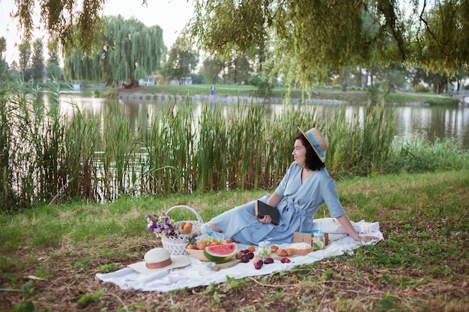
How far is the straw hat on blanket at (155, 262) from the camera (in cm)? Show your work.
Edges: (128, 267), (187, 256)
True size: about 36.3 cm
Size in the image = sqrt((187 - 128)^2 + (267 - 256)^2) = 60 px
Focal length: about 490 px
Depth = focal length * true size / size in the image = 490 * 36.3 / 60 = 296.4 cm
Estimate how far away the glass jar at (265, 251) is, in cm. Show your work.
Edges: (262, 241), (263, 260)
True size: about 12.4 cm
Size in the image = sqrt((263 - 262)^2 + (260 - 241)^2) = 19 px
Depth = focal length * true size / size in the image = 490 * 12.4 / 19 = 319.8 cm
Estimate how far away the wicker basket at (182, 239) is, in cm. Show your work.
Edges: (182, 204), (182, 255)
True size: about 33.2 cm
Size in the image = 255 - 204 = 51 px
Depth = focal length * true size / size in the image = 490 * 33.2 / 51 = 319.0 cm
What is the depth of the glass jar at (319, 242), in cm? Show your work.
Edges: (318, 231), (318, 250)
True size: about 13.3 cm
Size in the image = 250 - 231 = 19 px
Depth = focal length * true size / size in the image = 490 * 13.3 / 19 = 343.0 cm
